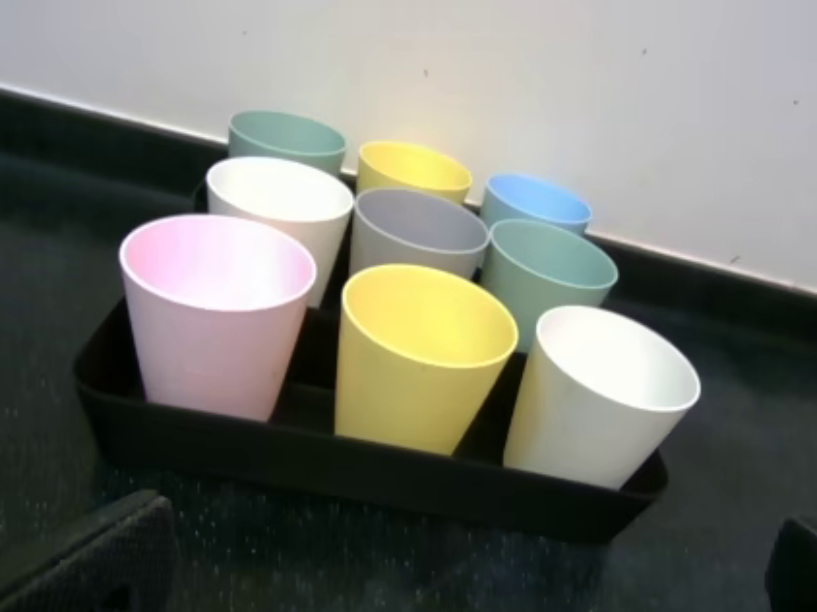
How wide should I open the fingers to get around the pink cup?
7.1 cm
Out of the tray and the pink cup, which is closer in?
the pink cup
